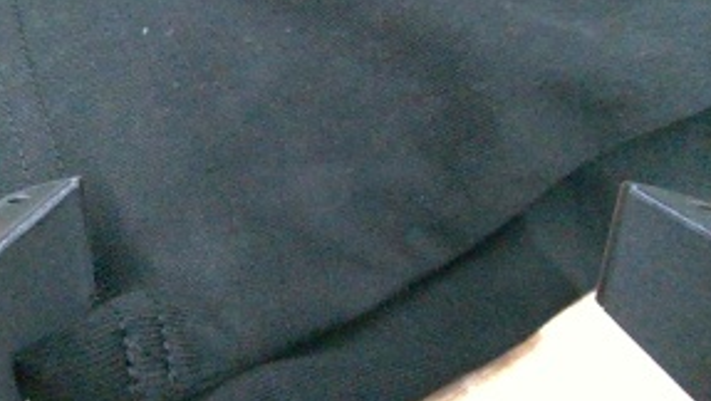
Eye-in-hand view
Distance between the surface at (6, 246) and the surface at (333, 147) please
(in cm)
6.0cm
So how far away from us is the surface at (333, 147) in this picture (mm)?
106mm
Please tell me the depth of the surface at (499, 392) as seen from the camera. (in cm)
10.7cm
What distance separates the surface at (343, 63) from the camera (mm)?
116mm
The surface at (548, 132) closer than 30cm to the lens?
yes
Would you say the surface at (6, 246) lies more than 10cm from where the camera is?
no
